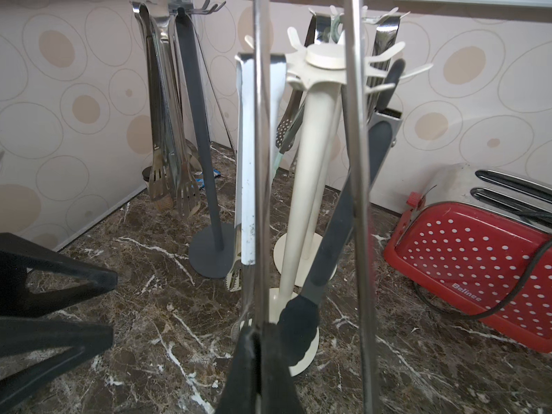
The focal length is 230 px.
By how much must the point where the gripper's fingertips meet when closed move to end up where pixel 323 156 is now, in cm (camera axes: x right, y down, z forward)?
(4.0, -8.4, 7.4)

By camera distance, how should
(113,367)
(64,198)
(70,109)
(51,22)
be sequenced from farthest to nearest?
(64,198), (70,109), (51,22), (113,367)

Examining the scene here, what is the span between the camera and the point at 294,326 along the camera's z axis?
219mm

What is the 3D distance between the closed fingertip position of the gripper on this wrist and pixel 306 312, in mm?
121

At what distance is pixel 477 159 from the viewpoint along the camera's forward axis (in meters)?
0.522

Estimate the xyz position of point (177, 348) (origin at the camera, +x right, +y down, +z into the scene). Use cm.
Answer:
(-16.8, 22.3, 38.0)

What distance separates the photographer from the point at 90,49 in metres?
0.465

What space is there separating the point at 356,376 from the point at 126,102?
0.747 m

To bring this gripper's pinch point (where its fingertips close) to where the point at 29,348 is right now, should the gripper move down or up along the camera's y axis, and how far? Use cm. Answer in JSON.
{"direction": "down", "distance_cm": 1.8}

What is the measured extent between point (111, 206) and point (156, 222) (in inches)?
7.60

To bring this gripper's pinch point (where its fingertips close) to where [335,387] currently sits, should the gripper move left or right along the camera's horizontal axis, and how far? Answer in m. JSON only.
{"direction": "right", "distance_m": 0.096}

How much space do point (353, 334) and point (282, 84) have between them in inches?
16.83

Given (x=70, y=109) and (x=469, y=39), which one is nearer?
(x=469, y=39)

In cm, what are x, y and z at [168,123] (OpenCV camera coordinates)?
(-13.2, -9.5, 27.4)

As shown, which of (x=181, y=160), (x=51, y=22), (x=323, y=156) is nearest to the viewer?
(x=323, y=156)

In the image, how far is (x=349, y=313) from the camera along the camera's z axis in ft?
1.473

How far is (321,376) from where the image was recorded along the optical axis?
1.232 ft

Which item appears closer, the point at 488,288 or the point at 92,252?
the point at 488,288

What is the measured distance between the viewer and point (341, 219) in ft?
0.538

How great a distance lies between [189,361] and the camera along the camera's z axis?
0.370m

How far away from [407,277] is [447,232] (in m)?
0.143

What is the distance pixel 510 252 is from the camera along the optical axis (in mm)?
367

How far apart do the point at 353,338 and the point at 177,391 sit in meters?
0.298

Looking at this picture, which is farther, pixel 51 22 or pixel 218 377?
pixel 51 22

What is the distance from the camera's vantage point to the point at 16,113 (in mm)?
394

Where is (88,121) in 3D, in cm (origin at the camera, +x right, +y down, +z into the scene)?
(-44.0, -18.7, 50.7)

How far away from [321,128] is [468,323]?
20.04 inches
